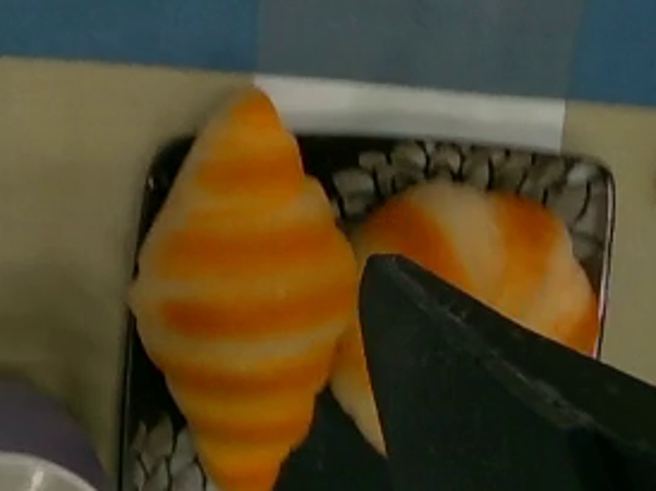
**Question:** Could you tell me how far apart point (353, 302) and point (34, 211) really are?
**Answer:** 12.2 centimetres

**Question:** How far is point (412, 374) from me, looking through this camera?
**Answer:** 12.8 centimetres

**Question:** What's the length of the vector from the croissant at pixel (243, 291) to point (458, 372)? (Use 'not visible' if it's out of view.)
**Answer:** 19.9 centimetres

